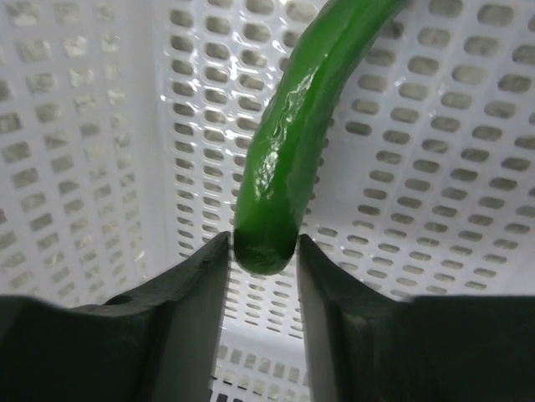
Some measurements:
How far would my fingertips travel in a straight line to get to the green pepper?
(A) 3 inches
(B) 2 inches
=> (B) 2 inches
